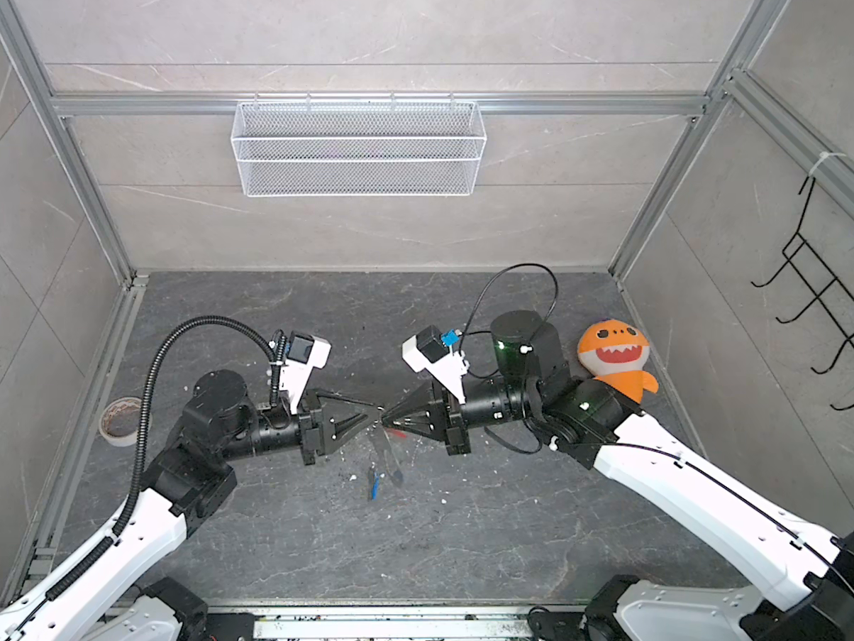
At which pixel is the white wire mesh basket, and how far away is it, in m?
(440, 154), 0.901 m
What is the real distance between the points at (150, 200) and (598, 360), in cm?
97.8
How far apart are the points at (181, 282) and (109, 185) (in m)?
0.258
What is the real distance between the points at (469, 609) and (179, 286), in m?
0.884
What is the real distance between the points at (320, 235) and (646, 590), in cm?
87.0
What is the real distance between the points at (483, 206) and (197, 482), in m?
0.839
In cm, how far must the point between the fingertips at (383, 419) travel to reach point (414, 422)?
3.9
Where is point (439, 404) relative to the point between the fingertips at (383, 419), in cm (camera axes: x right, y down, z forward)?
6.3, -2.8, -4.7
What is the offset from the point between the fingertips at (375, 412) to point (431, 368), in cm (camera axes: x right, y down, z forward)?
6.1, -6.1, -5.8
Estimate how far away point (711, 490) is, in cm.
45.8
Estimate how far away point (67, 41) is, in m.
0.861
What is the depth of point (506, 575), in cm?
81.2
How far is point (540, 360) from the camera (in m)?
0.544
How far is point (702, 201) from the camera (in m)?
0.981
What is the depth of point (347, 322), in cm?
114.1
